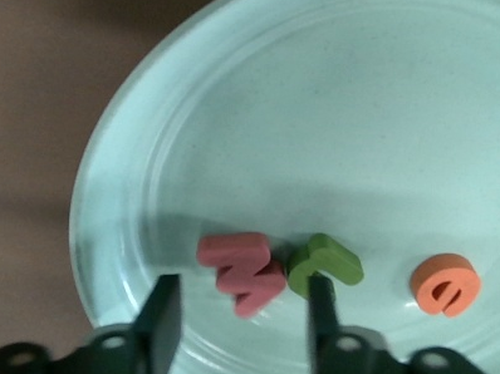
need to line up on the blue plate at <413, 99>, how much each way Answer: Right by 2.1 inches, then up by 2.7 inches.
